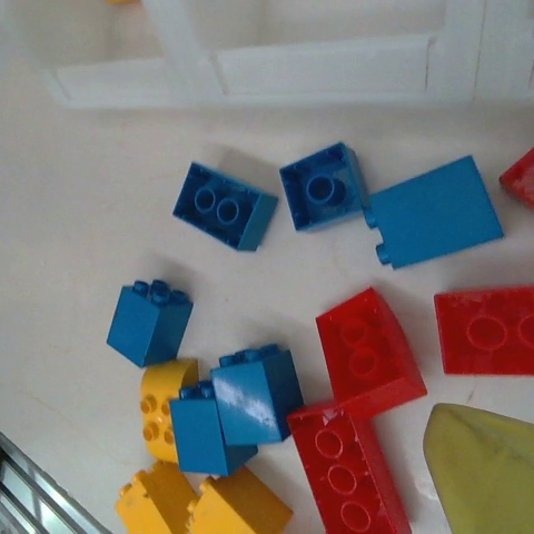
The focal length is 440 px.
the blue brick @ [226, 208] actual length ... 5.1 cm
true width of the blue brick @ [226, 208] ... 3.1 cm
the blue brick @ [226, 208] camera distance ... 22.9 cm
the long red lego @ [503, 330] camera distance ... 15.8 cm
